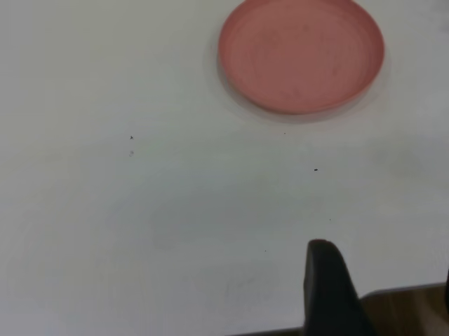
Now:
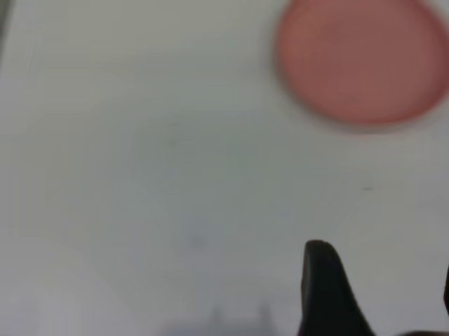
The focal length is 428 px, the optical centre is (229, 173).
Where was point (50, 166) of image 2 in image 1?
[15, 189]
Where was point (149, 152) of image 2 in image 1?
[111, 162]
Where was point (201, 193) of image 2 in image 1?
[165, 193]
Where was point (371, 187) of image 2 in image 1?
[323, 165]
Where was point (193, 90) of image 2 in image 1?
[147, 103]
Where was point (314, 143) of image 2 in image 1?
[266, 134]
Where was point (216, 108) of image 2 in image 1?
[171, 116]
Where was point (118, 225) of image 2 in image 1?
[87, 233]
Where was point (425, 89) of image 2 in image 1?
[358, 75]
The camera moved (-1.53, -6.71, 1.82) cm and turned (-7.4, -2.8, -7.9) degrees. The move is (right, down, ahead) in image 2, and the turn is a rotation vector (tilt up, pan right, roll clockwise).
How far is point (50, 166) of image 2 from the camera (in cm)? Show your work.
Match in image 1: (15, 189)
Lens distortion: small
Without the rotation = (15, 189) rotated by (7.4, 2.8, 7.9) degrees = (43, 106)
Parallax in y = 106 - 166 = -60 px
Pixels from centre = 106 - 173 = -67 px
Depth = (focal length × move down - pixels from centre × move ahead) / parallax = (428 × (-6.71) - (-67) × 1.82) / (-60) = (-2871.88 - (-121.94)) / (-60) = -2749.94 / (-60) = 45.8 cm
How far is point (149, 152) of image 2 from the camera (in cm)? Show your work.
Match in image 1: (111, 162)
Lens distortion: small
Without the rotation = (111, 162) rotated by (7.4, 2.8, 7.9) degrees = (138, 92)
Parallax in y = 92 - 152 = -60 px
Pixels from centre = 92 - 173 = -81 px
Depth = (focal length × move down - pixels from centre × move ahead) / parallax = (428 × (-6.71) - (-81) × 1.82) / (-60) = (-2871.88 - (-147.42)) / (-60) = -2724.46 / (-60) = 45.4 cm
